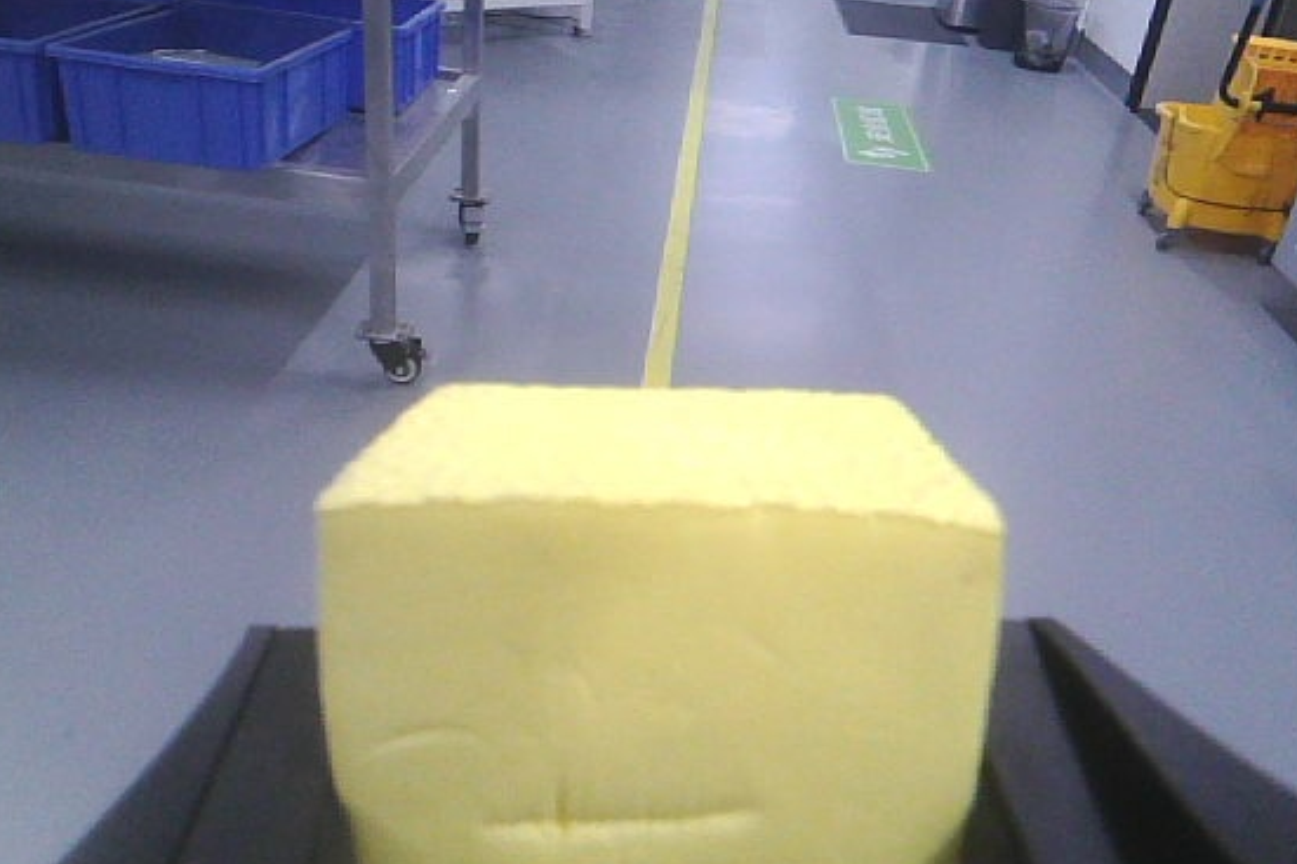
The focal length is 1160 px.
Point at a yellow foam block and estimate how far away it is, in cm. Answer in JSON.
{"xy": [657, 683], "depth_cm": 8.5}
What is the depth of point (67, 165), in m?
1.880
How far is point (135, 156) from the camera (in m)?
1.858
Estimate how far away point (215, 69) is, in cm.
178.1
